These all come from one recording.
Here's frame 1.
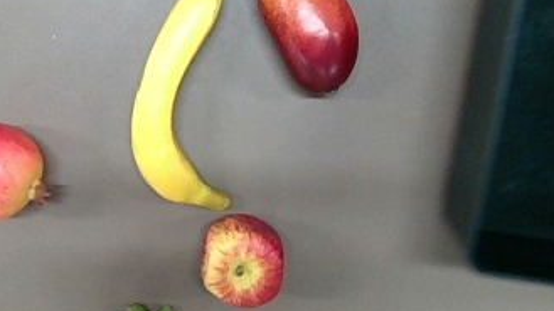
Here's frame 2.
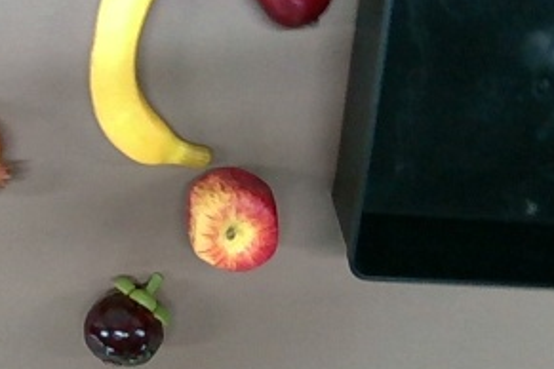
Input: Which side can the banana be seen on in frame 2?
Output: left
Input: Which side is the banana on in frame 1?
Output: left
